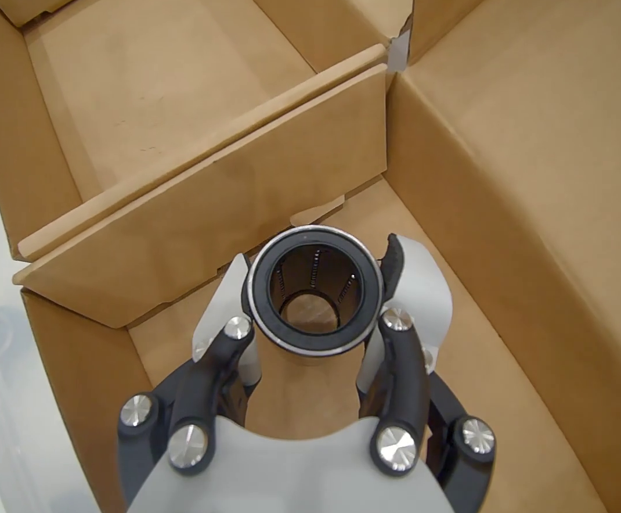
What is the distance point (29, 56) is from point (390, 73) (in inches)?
13.12

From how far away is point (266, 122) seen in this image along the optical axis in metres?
0.13

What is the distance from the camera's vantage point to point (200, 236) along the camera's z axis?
15.1 cm

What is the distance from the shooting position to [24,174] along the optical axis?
0.15 m

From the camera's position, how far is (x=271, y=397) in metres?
0.17

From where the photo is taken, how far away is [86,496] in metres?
0.16

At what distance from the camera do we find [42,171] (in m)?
0.17

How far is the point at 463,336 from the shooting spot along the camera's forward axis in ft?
0.56

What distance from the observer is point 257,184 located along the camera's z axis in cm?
14.5

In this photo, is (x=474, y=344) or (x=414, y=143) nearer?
(x=414, y=143)

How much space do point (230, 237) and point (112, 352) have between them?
0.10 meters

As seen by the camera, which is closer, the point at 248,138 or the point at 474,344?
the point at 248,138

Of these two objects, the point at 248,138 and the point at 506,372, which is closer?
the point at 248,138

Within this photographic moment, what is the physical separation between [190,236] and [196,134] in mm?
100

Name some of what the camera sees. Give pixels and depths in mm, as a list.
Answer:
- upright linear bearing [315,290]: 149 mm

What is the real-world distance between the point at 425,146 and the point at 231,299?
0.12m

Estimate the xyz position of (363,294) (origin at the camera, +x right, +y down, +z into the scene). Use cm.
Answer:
(1.8, 1.4, 9.9)

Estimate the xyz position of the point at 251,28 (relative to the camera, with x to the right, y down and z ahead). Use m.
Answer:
(-0.050, -0.190, 0.223)
